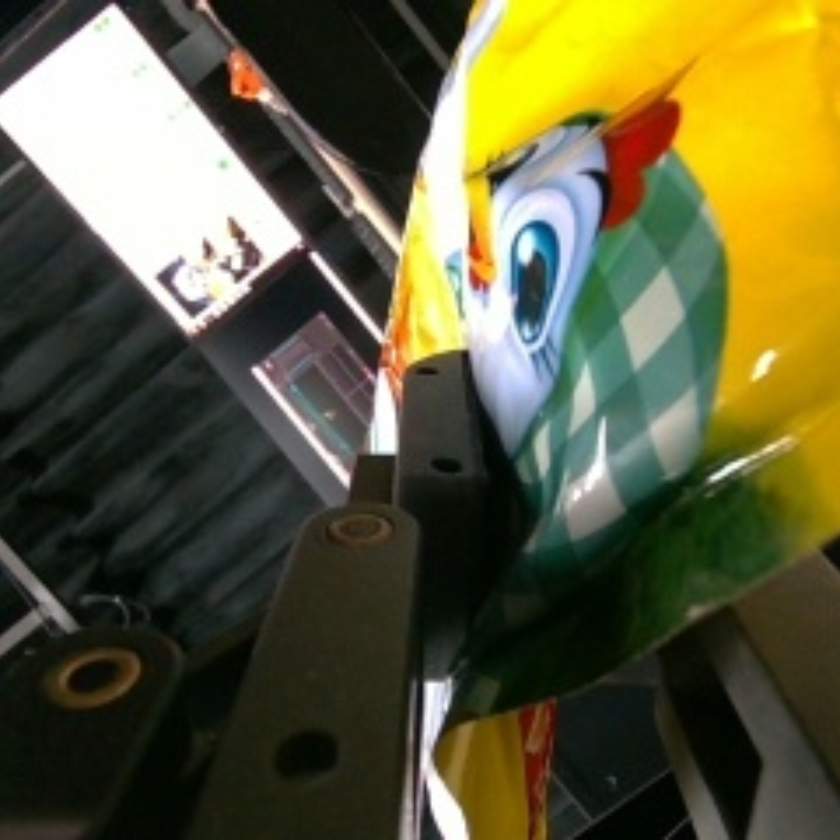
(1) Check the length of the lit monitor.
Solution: 2.7 ft
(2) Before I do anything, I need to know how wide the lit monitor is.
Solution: 1.4 ft
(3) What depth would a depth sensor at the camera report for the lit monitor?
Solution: 6.7 ft
